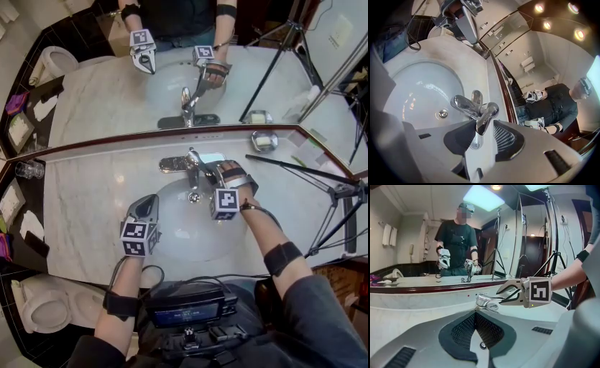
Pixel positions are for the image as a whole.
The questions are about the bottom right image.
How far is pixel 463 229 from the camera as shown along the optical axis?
2.322 feet

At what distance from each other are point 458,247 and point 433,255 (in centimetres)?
150.1

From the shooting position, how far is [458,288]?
313 mm

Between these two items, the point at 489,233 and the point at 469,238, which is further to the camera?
the point at 489,233

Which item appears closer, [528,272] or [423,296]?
[423,296]

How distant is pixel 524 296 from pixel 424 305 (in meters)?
0.438

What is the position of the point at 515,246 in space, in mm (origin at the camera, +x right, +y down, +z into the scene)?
(456, -440, 901)

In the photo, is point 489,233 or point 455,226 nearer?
point 455,226

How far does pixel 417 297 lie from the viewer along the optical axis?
19.6 centimetres

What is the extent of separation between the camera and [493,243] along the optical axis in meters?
1.619

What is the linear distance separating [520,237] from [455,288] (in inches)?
41.99

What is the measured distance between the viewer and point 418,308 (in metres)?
0.203

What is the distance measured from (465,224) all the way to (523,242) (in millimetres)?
828

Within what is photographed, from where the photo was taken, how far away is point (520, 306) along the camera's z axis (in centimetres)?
42.3

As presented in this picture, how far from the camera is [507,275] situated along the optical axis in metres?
0.930

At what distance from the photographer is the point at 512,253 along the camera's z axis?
0.943m

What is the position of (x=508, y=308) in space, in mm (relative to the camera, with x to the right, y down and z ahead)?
(159, 209, 388)
